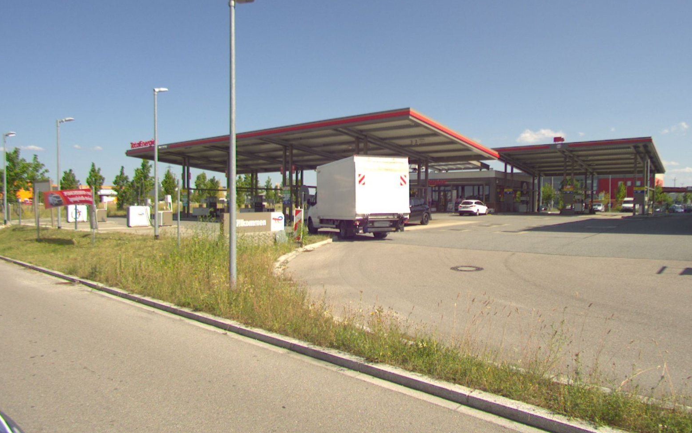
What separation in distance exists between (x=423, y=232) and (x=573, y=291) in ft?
52.9

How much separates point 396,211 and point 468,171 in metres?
33.5

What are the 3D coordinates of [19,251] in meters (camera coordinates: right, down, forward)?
(-13.04, 1.35, 18.09)

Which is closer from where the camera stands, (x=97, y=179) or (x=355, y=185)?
(x=355, y=185)

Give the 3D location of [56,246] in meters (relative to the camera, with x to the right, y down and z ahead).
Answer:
(-11.15, 1.11, 17.40)

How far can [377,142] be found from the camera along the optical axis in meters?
29.6

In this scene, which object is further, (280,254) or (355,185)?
(355,185)

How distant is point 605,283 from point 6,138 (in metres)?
30.4

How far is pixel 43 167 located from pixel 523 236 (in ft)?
162

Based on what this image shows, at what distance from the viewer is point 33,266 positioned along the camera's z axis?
1354cm

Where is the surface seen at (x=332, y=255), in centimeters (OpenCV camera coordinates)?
(-40, 117, 1392)

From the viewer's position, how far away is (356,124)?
82.8ft

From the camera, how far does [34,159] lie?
157 feet

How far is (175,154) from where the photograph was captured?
41.7m

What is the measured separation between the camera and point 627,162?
45.6 meters

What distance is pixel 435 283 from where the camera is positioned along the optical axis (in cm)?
906

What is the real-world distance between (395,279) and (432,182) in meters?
42.1

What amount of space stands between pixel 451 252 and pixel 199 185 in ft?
170

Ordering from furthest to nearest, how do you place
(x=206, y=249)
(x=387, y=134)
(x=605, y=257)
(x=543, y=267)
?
1. (x=387, y=134)
2. (x=605, y=257)
3. (x=543, y=267)
4. (x=206, y=249)

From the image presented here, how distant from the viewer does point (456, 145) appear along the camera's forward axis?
95.9 ft

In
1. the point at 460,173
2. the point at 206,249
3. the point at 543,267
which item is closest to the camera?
the point at 206,249

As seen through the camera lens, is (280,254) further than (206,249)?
Yes

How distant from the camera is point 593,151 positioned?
1608 inches
